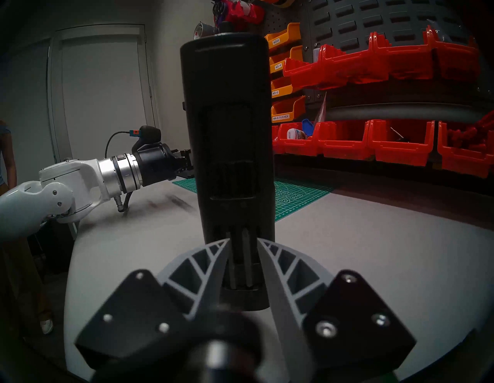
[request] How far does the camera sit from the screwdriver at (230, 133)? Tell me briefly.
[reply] Somewhere near 108 mm.
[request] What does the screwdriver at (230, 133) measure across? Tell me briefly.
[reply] 50 mm wide.
